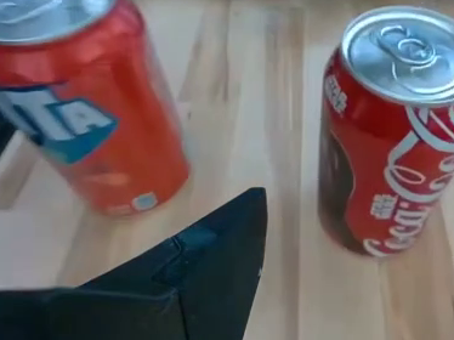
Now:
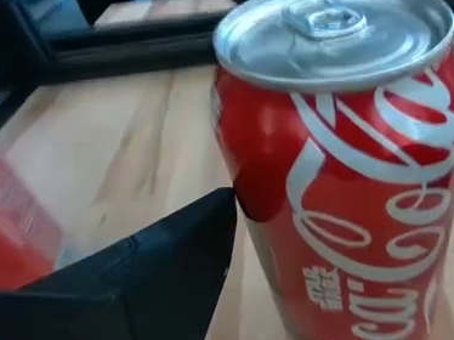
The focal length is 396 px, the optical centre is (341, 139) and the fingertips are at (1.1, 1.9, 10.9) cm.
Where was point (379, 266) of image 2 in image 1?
[421, 194]
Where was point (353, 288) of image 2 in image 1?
[402, 206]
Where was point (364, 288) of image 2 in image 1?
[408, 206]
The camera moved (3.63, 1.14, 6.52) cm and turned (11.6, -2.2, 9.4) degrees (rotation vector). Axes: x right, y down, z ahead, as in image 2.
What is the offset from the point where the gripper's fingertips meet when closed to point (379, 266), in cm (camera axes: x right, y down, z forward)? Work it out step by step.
Match in image 1: (421, 194)
Lens distortion: small
Corrected for the turn = (421, 194) rotated by (-11.6, 2.2, -9.4) degrees = (456, 264)
Parallax in x = 456 - 379 = 77 px
Pixels from centre = 456 - 341 = 115 px
Depth = (focal length * move right - pixels from centre * move ahead) / parallax = (396 * 3.63 - 115 * 6.52) / 77 = (1437.48 - 749.8) / 77 = 687.68 / 77 = 8.9 cm
Right of the camera = (x - centre x) * depth / focal length = (379 - 341) * 8.9 / 396 = 0.9 cm
Down from the camera = (y - centre y) * depth / focal length = (266 - 139) * 8.9 / 396 = 2.9 cm
Offset = (right, down, depth) - fingertips = (0.9, 2.9, 8.9) - (1.1, 1.9, 10.9) = (-0.2, 1.0, -2.0) cm
Between the fingers? yes
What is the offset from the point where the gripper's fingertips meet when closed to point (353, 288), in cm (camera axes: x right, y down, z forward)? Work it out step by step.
Match in image 1: (402, 206)
Lens distortion: small
Corrected for the turn = (402, 206) rotated by (-11.6, 2.2, -9.4) degrees = (439, 280)
Parallax in x = 439 - 353 = 86 px
Pixels from centre = 439 - 341 = 98 px
Depth = (focal length * move right - pixels from centre * move ahead) / parallax = (396 * 3.63 - 98 * 6.52) / 86 = (1437.48 - 638.96) / 86 = 798.52 / 86 = 9.3 cm
Right of the camera = (x - centre x) * depth / focal length = (353 - 341) * 9.3 / 396 = 0.3 cm
Down from the camera = (y - centre y) * depth / focal length = (288 - 139) * 9.3 / 396 = 3.5 cm
Offset = (right, down, depth) - fingertips = (0.3, 3.5, 9.3) - (1.1, 1.9, 10.9) = (-0.8, 1.6, -1.6) cm
Between the fingers? yes
